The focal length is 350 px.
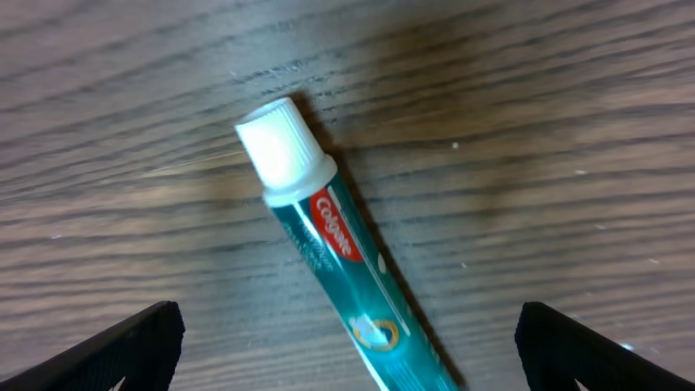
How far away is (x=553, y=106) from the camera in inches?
3.84

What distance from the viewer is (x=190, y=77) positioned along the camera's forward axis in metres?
0.097

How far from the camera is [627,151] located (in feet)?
0.336

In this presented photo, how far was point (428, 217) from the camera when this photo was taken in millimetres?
113

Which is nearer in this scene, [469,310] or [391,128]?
[391,128]

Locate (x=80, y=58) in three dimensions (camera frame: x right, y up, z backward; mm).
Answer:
(-72, 37, -96)

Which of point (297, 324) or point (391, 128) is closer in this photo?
point (391, 128)

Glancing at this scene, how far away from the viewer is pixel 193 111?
0.101 metres

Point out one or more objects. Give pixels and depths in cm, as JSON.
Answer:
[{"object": "teal Colgate toothpaste tube", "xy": [348, 276], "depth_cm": 10.1}]

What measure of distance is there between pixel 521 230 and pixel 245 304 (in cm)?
10.0

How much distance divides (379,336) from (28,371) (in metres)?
0.085

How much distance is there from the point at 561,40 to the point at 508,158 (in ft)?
0.108

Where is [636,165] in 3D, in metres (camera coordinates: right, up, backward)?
(0.087, 0.008, -0.104)

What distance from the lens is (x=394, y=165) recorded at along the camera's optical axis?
0.349 ft

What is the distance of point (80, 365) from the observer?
62 millimetres

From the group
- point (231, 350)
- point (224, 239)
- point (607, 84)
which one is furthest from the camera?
point (231, 350)

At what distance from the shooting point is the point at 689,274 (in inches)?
4.73

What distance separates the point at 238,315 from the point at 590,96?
5.35 inches
